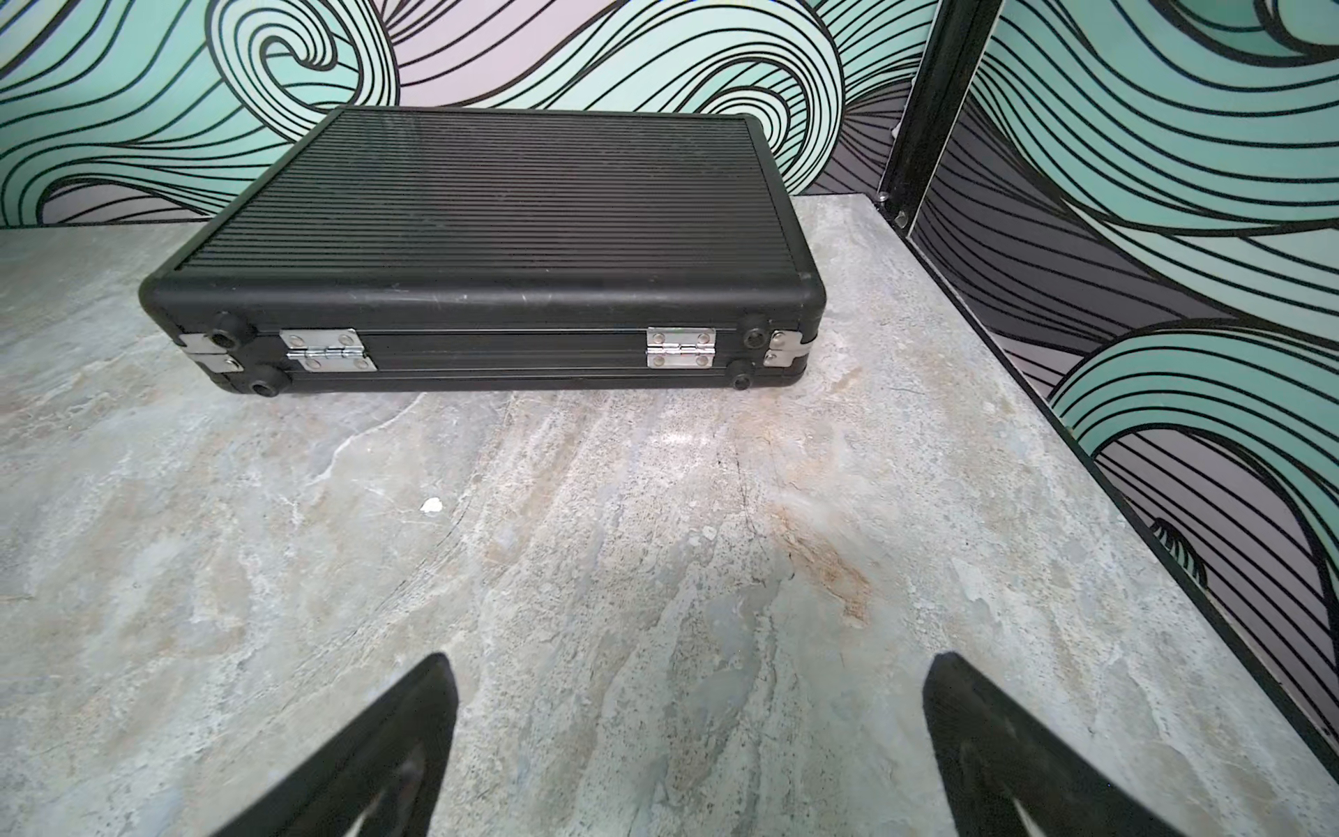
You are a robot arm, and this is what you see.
Figure out the length of the black hard case. Measure in centimetres.
Around 29.0 cm, longest side.
So how far away from us is the black hard case in this picture, in centimetres?
It's 22.7 cm away.
